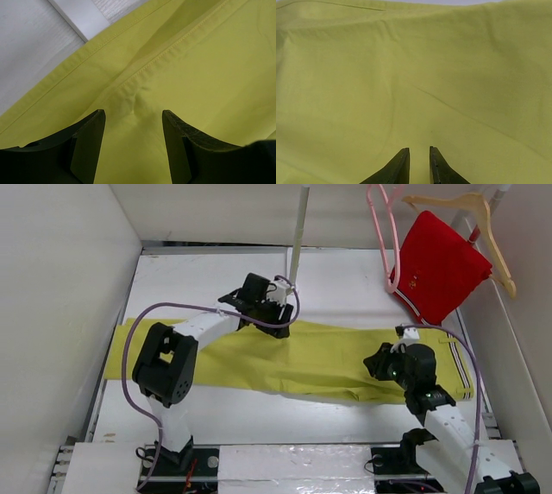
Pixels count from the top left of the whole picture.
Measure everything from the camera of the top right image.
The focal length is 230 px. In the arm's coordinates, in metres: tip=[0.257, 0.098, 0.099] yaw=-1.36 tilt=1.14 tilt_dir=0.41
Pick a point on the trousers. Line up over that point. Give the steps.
Trousers: at (472, 69)
Spot straight below the gripper: (443, 157)
Gap right in the picture ~ 0.030 m
Gap up in the picture ~ 0.070 m
Picture right, in the arm's axes = (cos(yaw), sin(yaw)) = (cos(-1.36), sin(-1.36)) = (0.209, -0.978)
Picture up, in the arm's axes = (-sin(yaw), cos(yaw)) = (0.978, 0.209)
Move = gap right * picture right + gap up * picture up = 0.030 * (0.209, -0.978) + 0.070 * (0.978, 0.209) = (0.075, -0.015) m
New position = tip + move = (0.257, 0.098) + (0.075, -0.015) = (0.332, 0.083) m
Length of the move = sqrt(0.075**2 + (-0.015)**2) = 0.076 m
Already lined up (within 0.02 m)? 0.076 >= 0.02, so no
